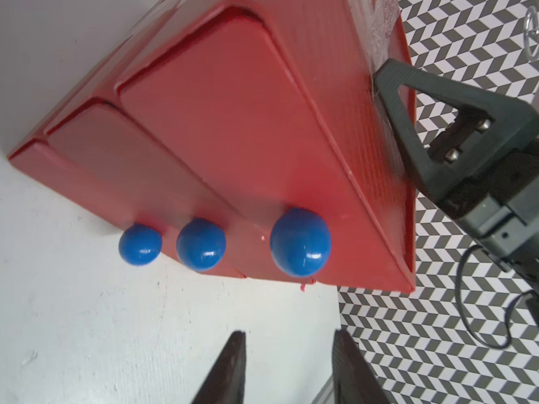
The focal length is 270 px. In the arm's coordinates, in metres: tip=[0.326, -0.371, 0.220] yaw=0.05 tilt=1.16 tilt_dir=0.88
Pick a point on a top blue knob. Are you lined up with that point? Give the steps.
Top blue knob: at (300, 242)
Where the gripper would land if it went straight down: (45, 293)
Offset right in the picture ≈ 0.026 m
Offset up in the picture ≈ 0.029 m
Picture right, in the arm's axes = (cos(yaw), sin(yaw)) = (cos(0.05), sin(0.05)) = (0.999, 0.050)
Picture up, in the arm's axes = (-sin(yaw), cos(yaw)) = (-0.050, 0.999)
Move = offset right * picture right + offset up * picture up = 0.026 * (0.999, 0.050) + 0.029 * (-0.050, 0.999) = (0.025, 0.030) m
Target = tip + move = (0.326, -0.371) + (0.025, 0.030) = (0.351, -0.341) m
Distance to move = sqrt(0.025^2 + 0.030^2) = 0.039 m
Lined up (within 0.02 m)? 0.039 >= 0.02, so no
